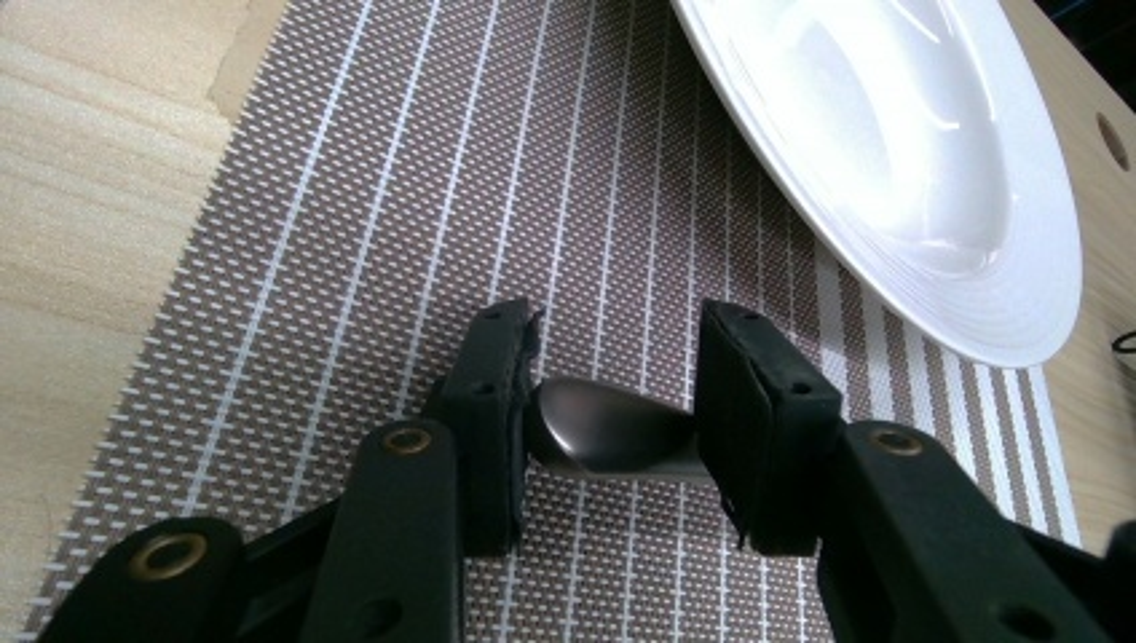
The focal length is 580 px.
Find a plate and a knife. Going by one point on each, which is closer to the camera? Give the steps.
Plate: pixel (925, 172), depth ≈ 21.9 cm
Knife: pixel (609, 432), depth ≈ 8.9 cm
Compare the depths: 8.9 < 21.9
Closer to the camera: knife
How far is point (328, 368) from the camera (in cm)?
9.5
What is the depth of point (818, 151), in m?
0.19
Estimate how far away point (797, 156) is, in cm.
12.6
